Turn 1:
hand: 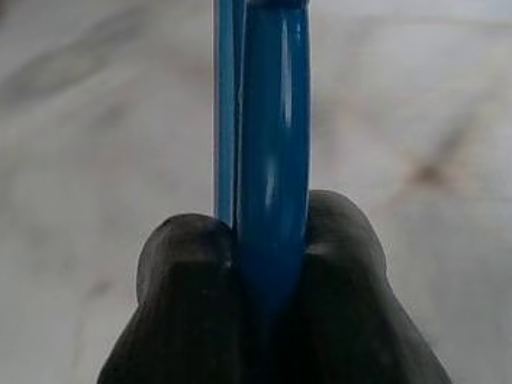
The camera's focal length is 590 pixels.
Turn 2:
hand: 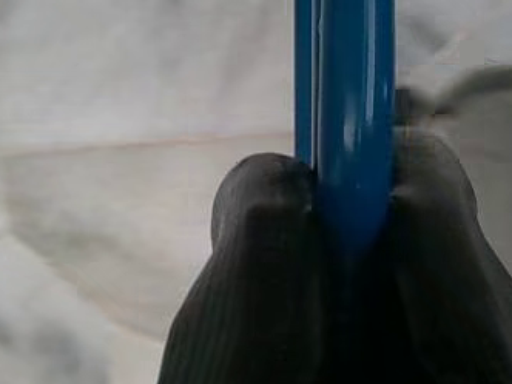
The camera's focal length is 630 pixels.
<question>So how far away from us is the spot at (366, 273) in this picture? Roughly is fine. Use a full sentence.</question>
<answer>The distance between the camera and the spot at (366, 273) comes out to 0.07 metres.</answer>
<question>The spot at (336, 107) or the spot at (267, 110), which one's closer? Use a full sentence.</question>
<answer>Between the spot at (267, 110) and the spot at (336, 107), the one that comes first in depth is the spot at (336, 107).</answer>
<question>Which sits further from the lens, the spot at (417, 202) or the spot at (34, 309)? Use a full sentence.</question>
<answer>Depth comparison of the spot at (34, 309) and the spot at (417, 202): the farther is the spot at (34, 309).</answer>
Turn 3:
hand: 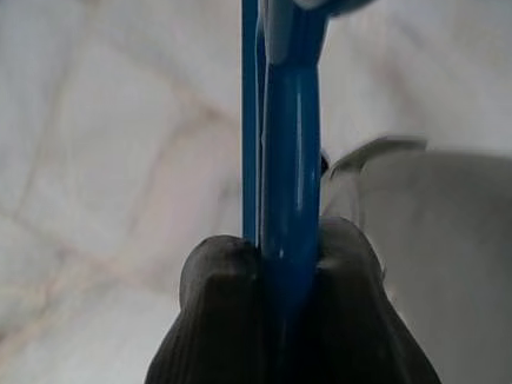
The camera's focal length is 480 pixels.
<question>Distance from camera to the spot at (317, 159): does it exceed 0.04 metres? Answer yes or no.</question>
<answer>yes</answer>
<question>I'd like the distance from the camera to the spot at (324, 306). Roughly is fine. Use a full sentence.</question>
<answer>The distance between the lens and the spot at (324, 306) is 0.07 metres.</answer>
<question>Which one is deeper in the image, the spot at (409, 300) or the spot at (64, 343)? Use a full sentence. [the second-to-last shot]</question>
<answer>Of the pair the spot at (64, 343) and the spot at (409, 300), the one farther out is the spot at (64, 343).</answer>
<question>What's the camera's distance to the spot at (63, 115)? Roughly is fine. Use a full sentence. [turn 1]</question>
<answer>The distance from the camera to the spot at (63, 115) is 0.84 metres.</answer>
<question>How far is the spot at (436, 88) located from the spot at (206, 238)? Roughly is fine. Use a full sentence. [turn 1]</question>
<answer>A straight line from the spot at (436, 88) to the spot at (206, 238) would be 0.78 metres long.</answer>
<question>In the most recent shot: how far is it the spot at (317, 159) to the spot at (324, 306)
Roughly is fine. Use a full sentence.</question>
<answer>From the spot at (317, 159) to the spot at (324, 306) it is 0.02 metres.</answer>
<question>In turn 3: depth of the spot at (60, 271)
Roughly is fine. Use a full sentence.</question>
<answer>The image puts the spot at (60, 271) at a depth of 0.66 metres.</answer>
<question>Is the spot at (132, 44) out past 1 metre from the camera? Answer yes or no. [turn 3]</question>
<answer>no</answer>
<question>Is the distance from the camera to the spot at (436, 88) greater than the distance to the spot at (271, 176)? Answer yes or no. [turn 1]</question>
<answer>yes</answer>
